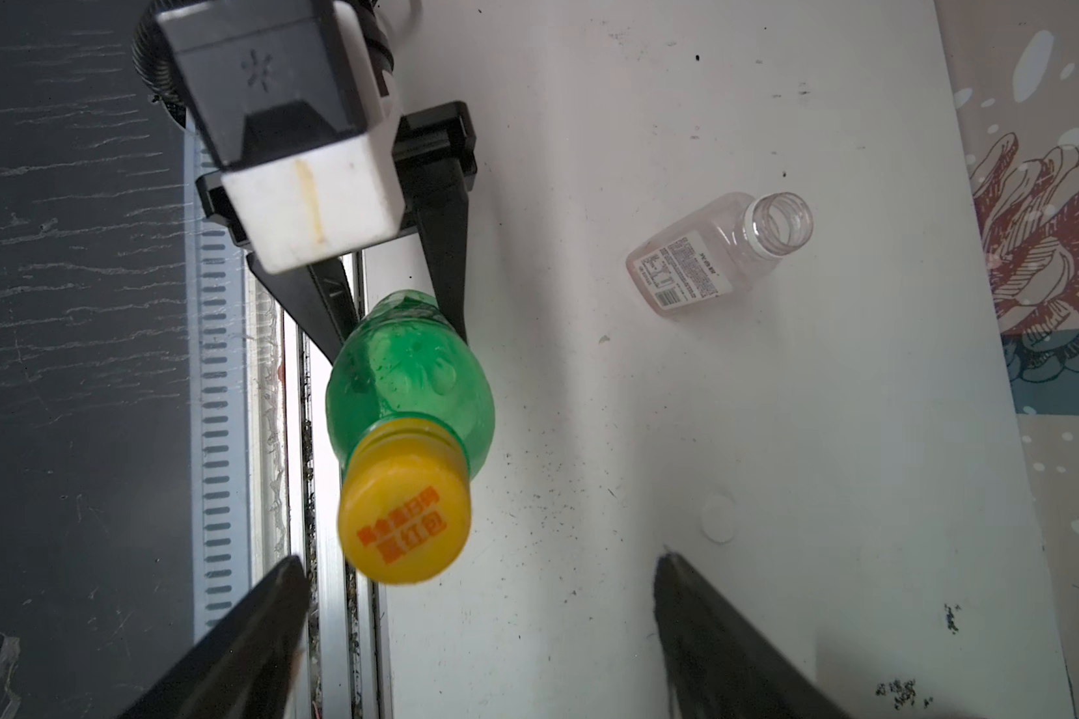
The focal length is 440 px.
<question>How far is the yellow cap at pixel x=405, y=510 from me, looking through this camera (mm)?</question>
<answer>The depth is 94 mm.</answer>
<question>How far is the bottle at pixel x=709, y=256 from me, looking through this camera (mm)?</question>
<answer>The depth is 323 mm.</answer>
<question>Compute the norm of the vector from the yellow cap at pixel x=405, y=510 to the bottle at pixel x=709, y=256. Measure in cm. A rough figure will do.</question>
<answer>approx 31 cm</answer>
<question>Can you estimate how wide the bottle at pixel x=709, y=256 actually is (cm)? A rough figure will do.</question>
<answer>It measures about 6 cm.</answer>
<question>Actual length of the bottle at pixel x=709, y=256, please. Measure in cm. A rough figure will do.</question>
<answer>Probably 15 cm.</answer>
